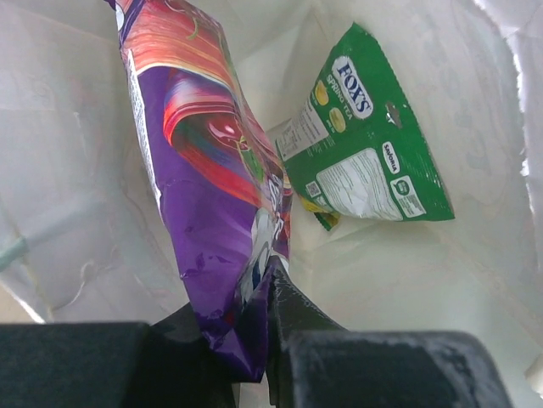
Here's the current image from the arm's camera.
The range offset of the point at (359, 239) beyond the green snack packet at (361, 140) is 6 centimetres.
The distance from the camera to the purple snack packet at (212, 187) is 8 centimetres.
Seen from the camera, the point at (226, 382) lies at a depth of 8 centimetres.
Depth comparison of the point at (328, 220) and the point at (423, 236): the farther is the point at (328, 220).
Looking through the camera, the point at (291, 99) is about 31 centimetres away.
